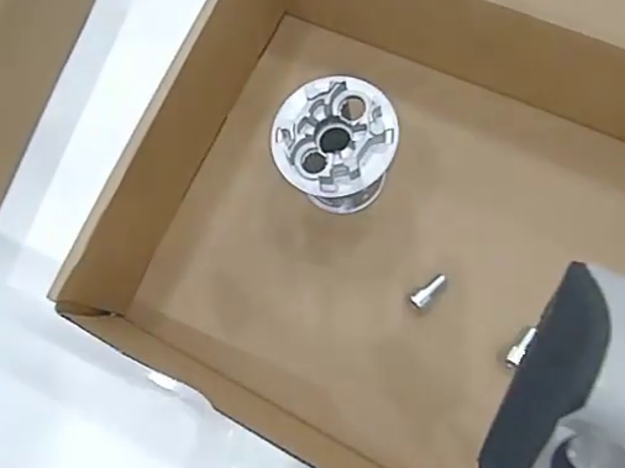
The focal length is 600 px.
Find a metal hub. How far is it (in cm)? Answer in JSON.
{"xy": [331, 138], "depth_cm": 27.4}
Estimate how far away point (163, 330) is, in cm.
33.1
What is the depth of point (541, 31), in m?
0.26
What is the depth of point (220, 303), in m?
0.33
